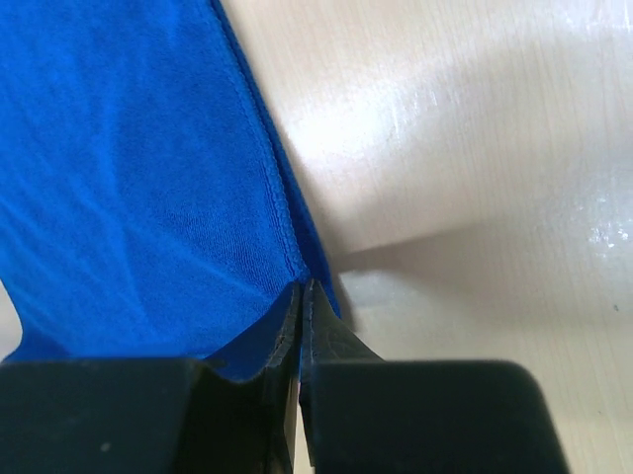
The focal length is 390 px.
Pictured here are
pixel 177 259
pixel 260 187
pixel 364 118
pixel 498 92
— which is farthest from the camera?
pixel 177 259

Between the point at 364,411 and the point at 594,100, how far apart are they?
0.12 m

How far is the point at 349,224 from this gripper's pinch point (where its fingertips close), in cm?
3.1

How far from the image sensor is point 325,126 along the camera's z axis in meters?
0.14

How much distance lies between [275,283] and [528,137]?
112 mm

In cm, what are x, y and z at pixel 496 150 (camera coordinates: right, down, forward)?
(5.6, -2.8, 12.2)

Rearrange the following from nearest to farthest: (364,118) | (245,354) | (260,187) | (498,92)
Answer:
(245,354) → (498,92) → (364,118) → (260,187)

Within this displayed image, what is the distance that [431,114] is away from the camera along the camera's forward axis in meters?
0.13

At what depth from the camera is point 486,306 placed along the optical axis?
14.0cm

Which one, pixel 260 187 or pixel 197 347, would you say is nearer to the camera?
pixel 260 187

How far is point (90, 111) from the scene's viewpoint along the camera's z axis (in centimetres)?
19.2

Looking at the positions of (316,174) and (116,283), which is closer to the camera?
(316,174)

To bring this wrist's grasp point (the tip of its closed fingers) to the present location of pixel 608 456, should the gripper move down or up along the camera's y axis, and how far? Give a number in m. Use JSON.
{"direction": "down", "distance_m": 0.058}

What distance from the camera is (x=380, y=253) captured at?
152 millimetres

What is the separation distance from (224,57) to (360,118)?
58mm

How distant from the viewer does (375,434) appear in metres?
0.03

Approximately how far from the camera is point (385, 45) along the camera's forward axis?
0.13 m

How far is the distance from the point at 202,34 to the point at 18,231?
0.22 meters

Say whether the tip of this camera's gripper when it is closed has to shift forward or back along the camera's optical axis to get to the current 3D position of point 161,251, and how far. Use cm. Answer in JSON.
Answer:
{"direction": "forward", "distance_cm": 5.3}

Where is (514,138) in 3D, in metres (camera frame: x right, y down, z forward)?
(0.060, -0.031, 0.118)

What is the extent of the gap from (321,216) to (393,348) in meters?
0.06

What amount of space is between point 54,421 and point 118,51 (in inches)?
7.14

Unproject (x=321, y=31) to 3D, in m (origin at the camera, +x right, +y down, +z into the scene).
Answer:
(0.001, -0.072, 0.134)

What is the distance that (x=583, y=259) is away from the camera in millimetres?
121

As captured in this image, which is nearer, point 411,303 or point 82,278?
point 411,303

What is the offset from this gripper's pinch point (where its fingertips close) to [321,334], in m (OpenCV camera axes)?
(0.006, 0.003, -0.057)

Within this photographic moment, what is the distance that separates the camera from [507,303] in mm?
136
